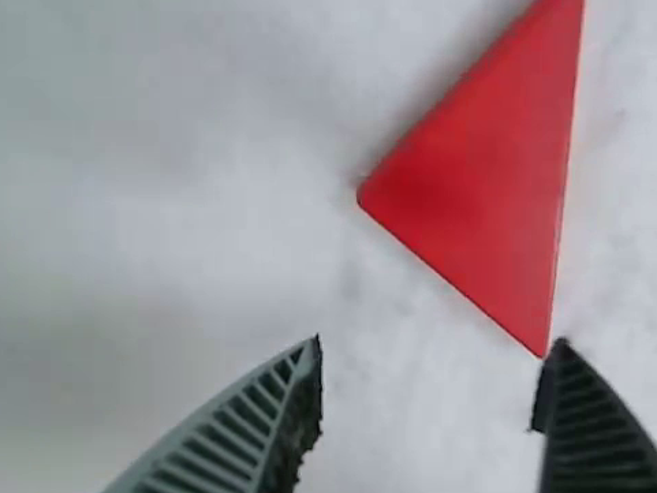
Do you think the surface at (364, 467) or the surface at (194, 116) is closer to the camera? Use a full sentence. Of the surface at (364, 467) and the surface at (194, 116), nearest the camera position is the surface at (194, 116).
How far away does the surface at (118, 282) sit from the point where this was shot? Use a full sentence. From the lens, the surface at (118, 282) is about 16.2 cm away.
between the surface at (642, 216) and the surface at (11, 381) which is further from camera
Use a full sentence. Of the surface at (642, 216) and the surface at (11, 381), the more remote from the camera is the surface at (11, 381).
Judging from the image, how far is the surface at (594, 111) from the surface at (194, 116)? Use a full sentence. Going straight from the surface at (594, 111) to the surface at (194, 116) covers 9.2 cm.
At what distance from the camera does the surface at (594, 111) appear? Use a full sentence. In camera coordinates, the surface at (594, 111) has a depth of 14.1 cm.
What's the camera depth reading for the surface at (560, 246)? Tell me briefly. The surface at (560, 246) sits 15.6 cm from the camera.
